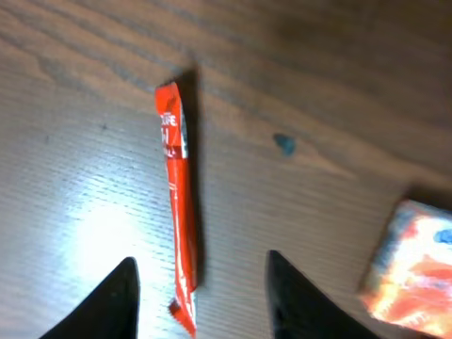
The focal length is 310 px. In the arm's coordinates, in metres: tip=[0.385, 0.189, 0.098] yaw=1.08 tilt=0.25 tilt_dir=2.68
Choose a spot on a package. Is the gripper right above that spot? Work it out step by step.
Package: at (428, 285)
Spot straight below the gripper: (196, 193)
Error right in the image ~ 0.139 m
Error up in the image ~ -0.048 m
Image right, in the arm's axes = (cos(yaw), sin(yaw)) = (cos(1.08), sin(1.08)) = (0.471, 0.882)
Image up, in the arm's axes = (-sin(yaw), cos(yaw)) = (-0.882, 0.471)
Move = error right * image right + error up * image up = 0.139 * (0.471, 0.882) + (-0.048) * (-0.882, 0.471) = (0.108, 0.100) m
Target = tip + move = (0.385, 0.189) + (0.108, 0.100) = (0.493, 0.289) m
Length of the move = sqrt(0.108**2 + 0.100**2) = 0.147 m
Lined up (within 0.02 m)? 0.147 >= 0.02, so no
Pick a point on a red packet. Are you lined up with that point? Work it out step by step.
Red packet: at (169, 107)
Spot straight below the gripper: (196, 193)
Error right in the image ~ -0.015 m
Error up in the image ~ 0.054 m
Image right, in the arm's axes = (cos(yaw), sin(yaw)) = (cos(1.08), sin(1.08)) = (0.471, 0.882)
Image up, in the arm's axes = (-sin(yaw), cos(yaw)) = (-0.882, 0.471)
Move = error right * image right + error up * image up = -0.015 * (0.471, 0.882) + 0.054 * (-0.882, 0.471) = (-0.055, 0.012) m
Target = tip + move = (0.385, 0.189) + (-0.055, 0.012) = (0.330, 0.201) m
Length of the move = sqrt((-0.055)**2 + 0.012**2) = 0.056 m
Lined up (within 0.02 m)? 0.056 >= 0.02, so no
